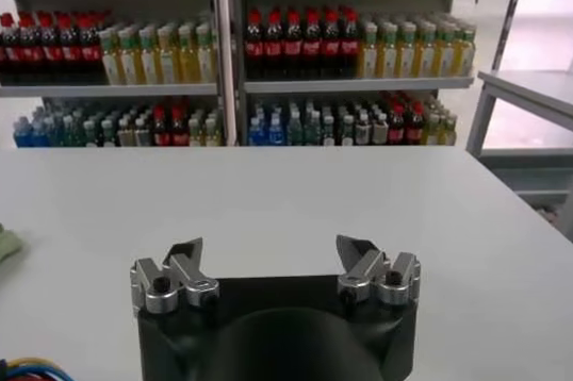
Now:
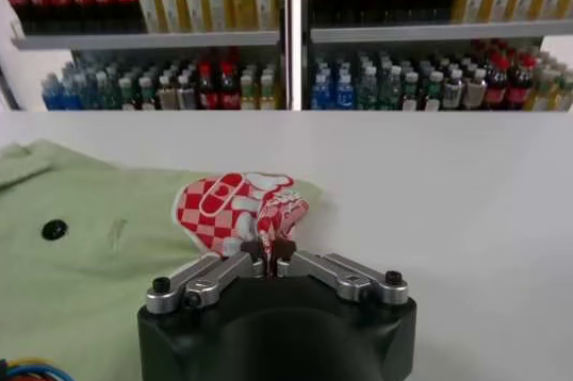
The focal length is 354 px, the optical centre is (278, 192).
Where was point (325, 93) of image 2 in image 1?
[259, 132]
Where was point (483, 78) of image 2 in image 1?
[384, 120]
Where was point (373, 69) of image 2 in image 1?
[297, 114]
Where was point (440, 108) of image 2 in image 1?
[354, 144]
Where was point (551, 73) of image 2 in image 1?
[436, 117]
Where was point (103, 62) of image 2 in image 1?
[71, 107]
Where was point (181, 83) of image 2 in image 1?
[138, 125]
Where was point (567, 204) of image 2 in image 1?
[314, 194]
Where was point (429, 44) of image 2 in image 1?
[347, 93]
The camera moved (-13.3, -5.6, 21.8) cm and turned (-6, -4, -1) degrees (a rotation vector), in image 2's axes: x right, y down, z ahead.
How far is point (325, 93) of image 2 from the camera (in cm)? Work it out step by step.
In image 1: (259, 132)
Lens distortion: small
Without the rotation = (259, 132) rotated by (6, 4, 1) degrees = (285, 93)
Parallax in x = 285 - 325 = -40 px
Pixels from centre = 285 - 278 = 7 px
Depth = (focal length × move right - pixels from centre × move ahead) / parallax = (354 × (-13.3) - 7 × 21.8) / (-40) = (-4708.2 - 152.6) / (-40) = -4860.8 / (-40) = 121.5 cm
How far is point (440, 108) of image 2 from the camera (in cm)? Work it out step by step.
In image 1: (354, 144)
Lens distortion: small
Without the rotation = (354, 144) rotated by (6, 4, 1) degrees = (383, 106)
Parallax in x = 383 - 440 = -57 px
Pixels from centre = 383 - 278 = 105 px
Depth = (focal length × move right - pixels from centre × move ahead) / parallax = (354 × (-13.3) - 105 × 21.8) / (-57) = (-4708.2 - 2289) / (-57) = -6997.2 / (-57) = 122.8 cm
